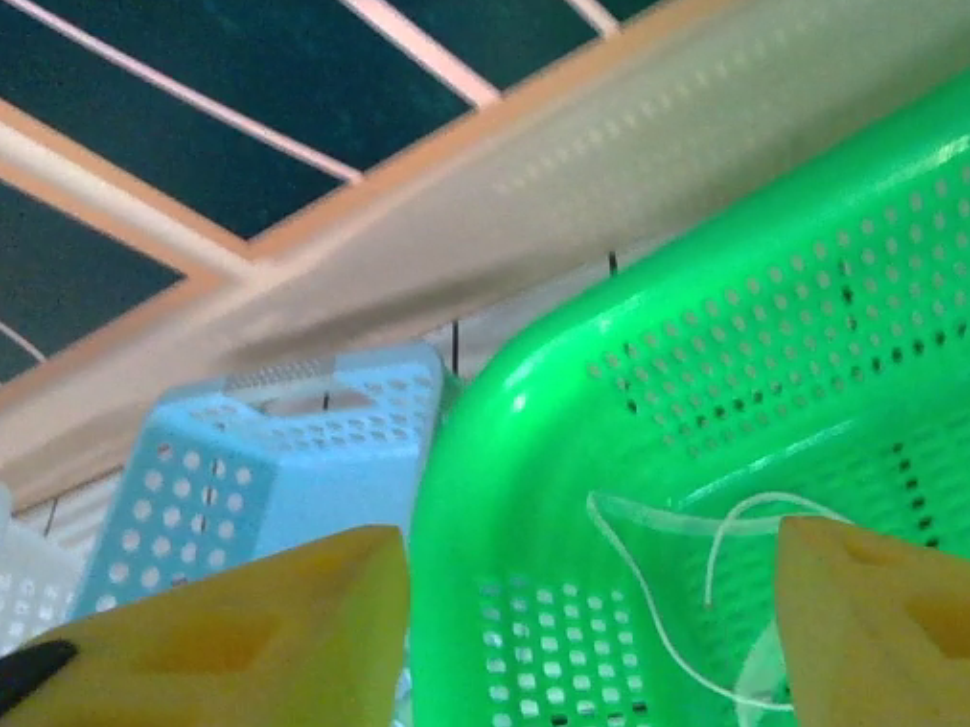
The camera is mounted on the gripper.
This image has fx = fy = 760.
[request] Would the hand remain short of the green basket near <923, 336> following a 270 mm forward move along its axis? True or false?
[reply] False.
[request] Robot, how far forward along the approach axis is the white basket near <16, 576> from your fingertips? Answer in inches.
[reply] That'd be 8.2 in.
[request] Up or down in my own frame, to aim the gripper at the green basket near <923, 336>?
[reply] Move the gripper down.
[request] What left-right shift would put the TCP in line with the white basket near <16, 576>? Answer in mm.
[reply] 289 mm to the left or so.
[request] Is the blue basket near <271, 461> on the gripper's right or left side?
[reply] Pretty sure it's left.
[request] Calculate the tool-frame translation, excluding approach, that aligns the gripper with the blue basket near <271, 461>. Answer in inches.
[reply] The gripper should go 6.8 in to the left and 8.2 in down.
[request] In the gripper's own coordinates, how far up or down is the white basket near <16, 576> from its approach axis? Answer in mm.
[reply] Move 236 mm down.
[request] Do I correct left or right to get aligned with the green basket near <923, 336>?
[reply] Right, no doubt.
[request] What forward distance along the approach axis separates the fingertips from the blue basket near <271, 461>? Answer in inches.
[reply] 10.5 in in the pointing direction.
